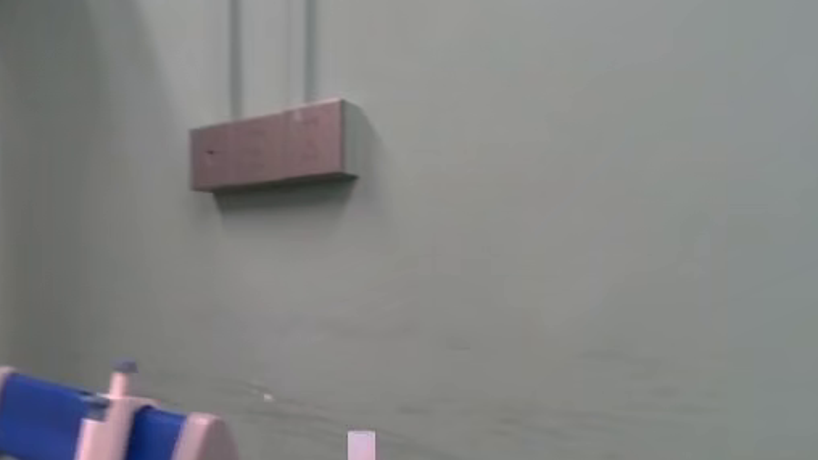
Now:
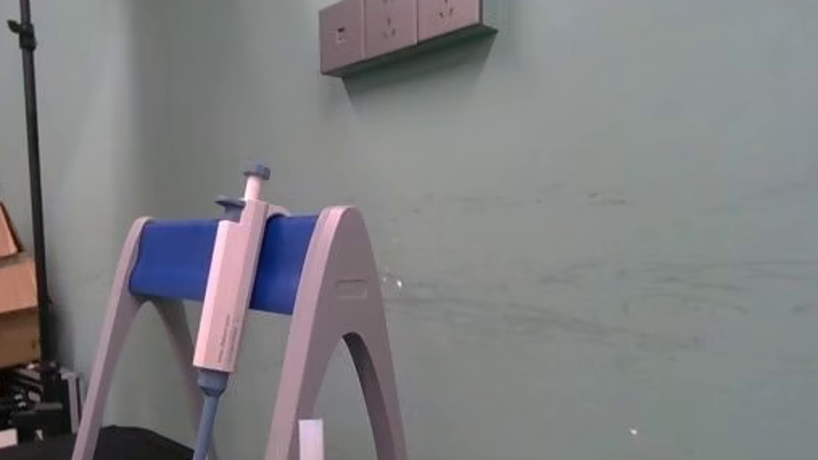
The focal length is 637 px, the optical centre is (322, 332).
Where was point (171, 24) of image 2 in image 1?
[36, 107]
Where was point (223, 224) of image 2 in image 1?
[87, 423]
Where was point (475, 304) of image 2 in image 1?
[339, 425]
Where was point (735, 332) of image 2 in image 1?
out of view
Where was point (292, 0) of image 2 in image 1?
[163, 110]
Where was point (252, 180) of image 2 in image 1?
[118, 375]
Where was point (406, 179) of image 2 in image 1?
[274, 299]
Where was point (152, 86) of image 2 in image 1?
[14, 165]
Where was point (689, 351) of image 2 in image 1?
out of view
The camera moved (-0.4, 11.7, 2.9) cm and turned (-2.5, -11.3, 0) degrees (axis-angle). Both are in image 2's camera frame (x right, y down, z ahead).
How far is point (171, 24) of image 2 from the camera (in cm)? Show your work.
In image 1: (36, 107)
Lens distortion: small
Corrected for the turn = (36, 107) rotated by (2.5, 11.3, 0) degrees = (173, 91)
Parallax in y = 91 - 24 = 67 px
Pixels from centre = 91 - 332 = -241 px
Depth = (focal length * move down - pixels from centre * move ahead) / parallax = (637 * 11.7 - (-241) * 2.9) / 67 = (7452.9 - (-698.9)) / 67 = 8151.8 / 67 = 121.7 cm
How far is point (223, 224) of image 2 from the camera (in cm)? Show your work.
In image 1: (87, 423)
Lens distortion: small
Corrected for the turn = (87, 423) rotated by (2.5, 11.3, 0) degrees = (223, 391)
Parallax in y = 391 - 224 = 167 px
Pixels from centre = 391 - 332 = 59 px
Depth = (focal length * move down - pixels from centre * move ahead) / parallax = (637 * 11.7 - 59 * 2.9) / 167 = (7452.9 - 171.1) / 167 = 7281.8 / 167 = 43.6 cm
